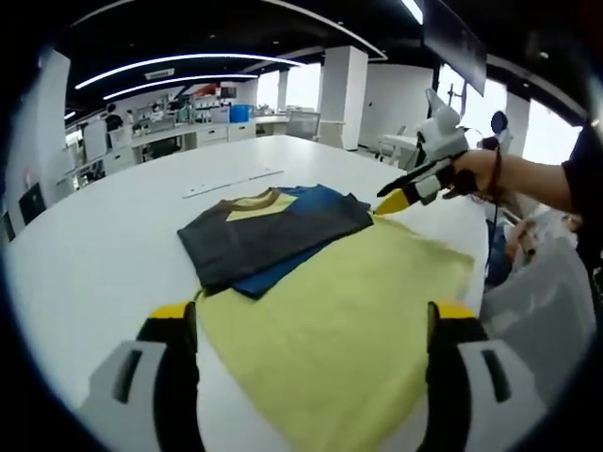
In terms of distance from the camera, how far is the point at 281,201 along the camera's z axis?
40.3cm

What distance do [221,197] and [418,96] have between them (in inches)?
203.51

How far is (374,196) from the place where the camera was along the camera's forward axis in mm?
475

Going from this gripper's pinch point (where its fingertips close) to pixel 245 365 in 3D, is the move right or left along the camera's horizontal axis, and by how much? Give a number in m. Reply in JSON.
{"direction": "left", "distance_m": 0.056}

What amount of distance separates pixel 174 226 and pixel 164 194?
0.187m

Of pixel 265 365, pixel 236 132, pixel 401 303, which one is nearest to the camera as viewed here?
pixel 265 365

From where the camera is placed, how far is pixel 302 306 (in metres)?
0.204

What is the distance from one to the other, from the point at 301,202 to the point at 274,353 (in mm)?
297

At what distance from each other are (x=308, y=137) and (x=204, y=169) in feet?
7.693

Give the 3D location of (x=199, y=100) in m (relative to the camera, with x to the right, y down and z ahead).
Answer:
(-3.356, -3.681, 4.515)

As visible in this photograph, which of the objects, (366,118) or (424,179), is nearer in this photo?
(424,179)

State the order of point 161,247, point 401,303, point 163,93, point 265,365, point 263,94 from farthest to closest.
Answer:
1. point 263,94
2. point 163,93
3. point 161,247
4. point 401,303
5. point 265,365

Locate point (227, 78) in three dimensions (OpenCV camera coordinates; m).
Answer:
(-3.021, -5.246, 5.440)

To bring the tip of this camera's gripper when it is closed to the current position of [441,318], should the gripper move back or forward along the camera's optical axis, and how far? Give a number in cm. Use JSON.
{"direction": "back", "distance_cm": 4.9}

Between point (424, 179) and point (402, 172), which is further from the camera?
point (402, 172)

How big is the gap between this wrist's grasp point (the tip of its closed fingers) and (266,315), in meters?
0.092

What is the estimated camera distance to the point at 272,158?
691 mm

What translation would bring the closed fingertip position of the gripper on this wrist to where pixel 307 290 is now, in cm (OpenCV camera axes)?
(0.0, 3.0, 9.9)

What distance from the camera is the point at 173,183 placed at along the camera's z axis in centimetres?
47.4

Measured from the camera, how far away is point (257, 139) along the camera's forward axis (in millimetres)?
1030

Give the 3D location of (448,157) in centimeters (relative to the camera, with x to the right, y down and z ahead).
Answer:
(19.5, -9.0, 22.0)

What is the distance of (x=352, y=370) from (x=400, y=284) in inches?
5.30

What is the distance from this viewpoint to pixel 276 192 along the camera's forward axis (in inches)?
16.88

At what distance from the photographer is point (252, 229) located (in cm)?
31.1

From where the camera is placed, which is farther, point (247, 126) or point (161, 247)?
point (247, 126)

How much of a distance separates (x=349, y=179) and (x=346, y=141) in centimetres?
417.8

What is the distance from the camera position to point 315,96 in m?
4.970
